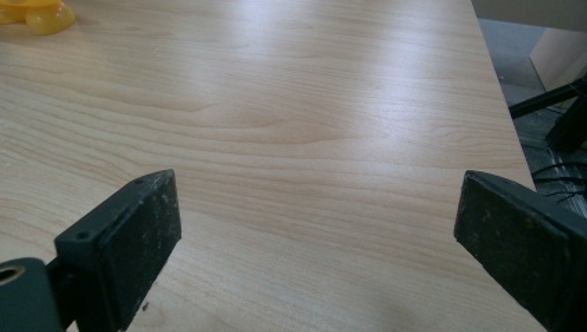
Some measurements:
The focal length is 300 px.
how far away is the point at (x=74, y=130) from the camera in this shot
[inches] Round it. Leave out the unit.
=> 7
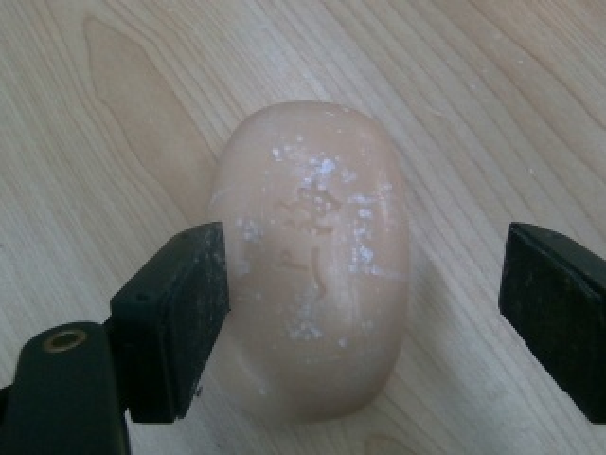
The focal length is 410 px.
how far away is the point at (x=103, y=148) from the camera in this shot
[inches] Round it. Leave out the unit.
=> 6
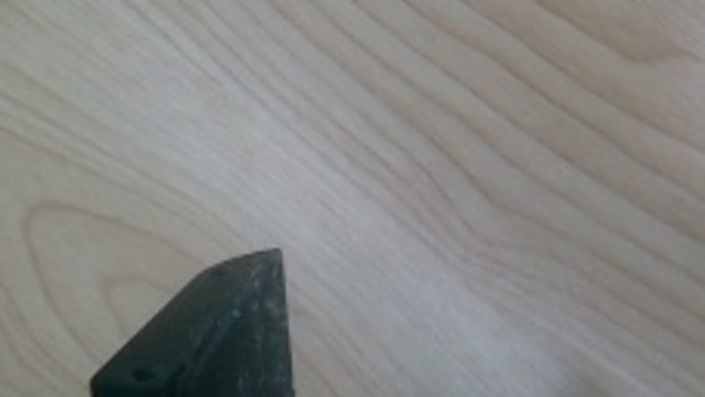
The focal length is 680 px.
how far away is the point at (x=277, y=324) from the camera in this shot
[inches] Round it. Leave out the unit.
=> 4
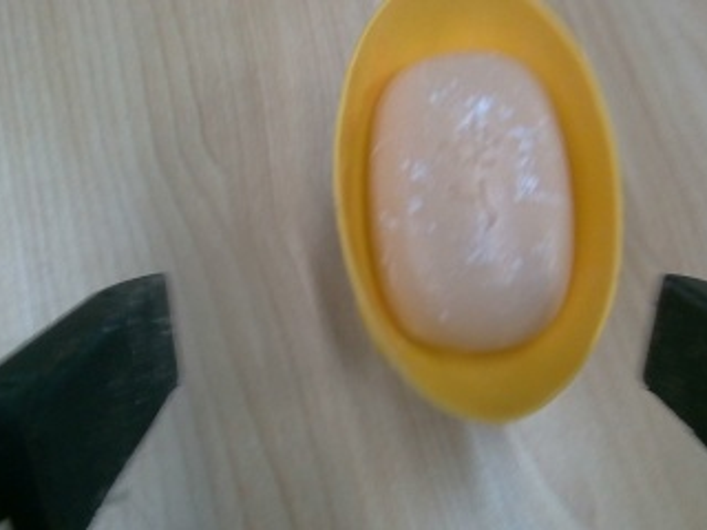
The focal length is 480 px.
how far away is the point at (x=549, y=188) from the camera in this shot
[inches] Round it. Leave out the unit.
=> 5
